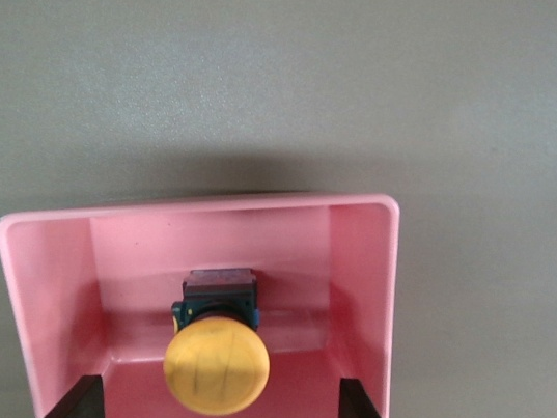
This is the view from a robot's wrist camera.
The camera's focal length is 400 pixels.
Input: If the robot was trying to centre the pink bin at column 95, row 274, did its aim overshoot to the right?
Output: Yes.
Input: If the pink bin at column 95, row 274 and the yellow button at column 215, row 360 were each laid flat in a case, which would need the longer case, the yellow button at column 215, row 360 or the pink bin at column 95, row 274?
Output: The pink bin.
Input: If a slot were cut just big enough for the pink bin at column 95, row 274 to pass through lying flat, could the yellow button at column 215, row 360 also pass through it?
Output: Yes.
